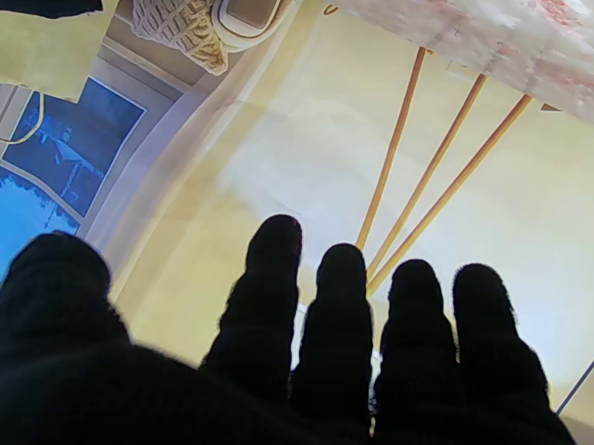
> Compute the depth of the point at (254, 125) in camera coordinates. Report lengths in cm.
69.7 centimeters
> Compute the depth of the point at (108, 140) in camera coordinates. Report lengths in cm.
69.9 centimeters
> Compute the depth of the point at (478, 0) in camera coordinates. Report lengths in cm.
36.6 centimeters
